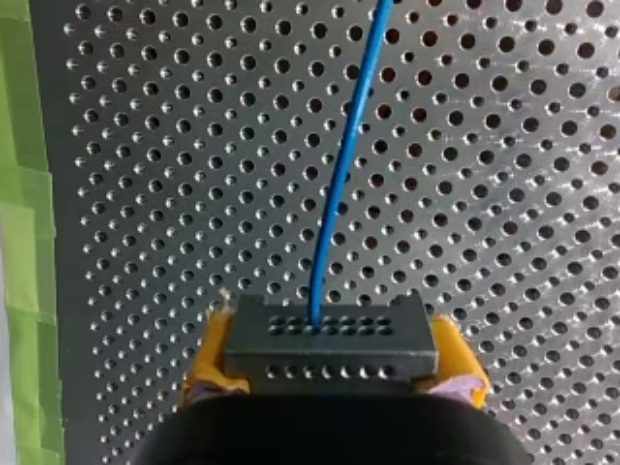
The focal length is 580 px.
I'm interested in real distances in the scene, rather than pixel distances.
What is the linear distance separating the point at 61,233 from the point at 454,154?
264 mm

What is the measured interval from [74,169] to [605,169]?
32.1cm

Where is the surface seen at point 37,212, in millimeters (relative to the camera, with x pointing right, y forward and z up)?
(-183, 399, 14)

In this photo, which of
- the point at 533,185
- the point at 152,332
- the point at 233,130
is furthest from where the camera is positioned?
the point at 152,332

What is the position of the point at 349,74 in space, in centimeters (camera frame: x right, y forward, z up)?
(2.3, 33.2, 8.9)

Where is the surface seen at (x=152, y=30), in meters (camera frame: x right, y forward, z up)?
(-0.091, 0.343, 0.116)

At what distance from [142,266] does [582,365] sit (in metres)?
0.293

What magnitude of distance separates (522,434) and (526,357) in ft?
0.195

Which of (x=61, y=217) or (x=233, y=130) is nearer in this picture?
(x=233, y=130)

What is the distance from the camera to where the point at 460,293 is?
36.0 cm

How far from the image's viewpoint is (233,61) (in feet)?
1.114

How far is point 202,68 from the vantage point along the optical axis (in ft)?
1.130

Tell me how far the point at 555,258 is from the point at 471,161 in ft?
0.252

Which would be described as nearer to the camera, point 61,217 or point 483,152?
point 483,152

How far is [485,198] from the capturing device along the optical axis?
0.338 meters

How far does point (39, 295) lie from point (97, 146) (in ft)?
0.408

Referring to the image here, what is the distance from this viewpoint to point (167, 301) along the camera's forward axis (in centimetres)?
40.3

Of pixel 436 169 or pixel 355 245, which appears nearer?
pixel 436 169

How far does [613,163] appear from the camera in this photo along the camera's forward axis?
1.044 ft

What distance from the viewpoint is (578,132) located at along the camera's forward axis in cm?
31.7

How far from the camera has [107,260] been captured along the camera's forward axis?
40.1cm

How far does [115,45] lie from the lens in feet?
1.151

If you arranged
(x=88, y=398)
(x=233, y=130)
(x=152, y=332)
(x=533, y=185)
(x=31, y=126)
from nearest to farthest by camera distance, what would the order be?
(x=533, y=185)
(x=233, y=130)
(x=31, y=126)
(x=152, y=332)
(x=88, y=398)
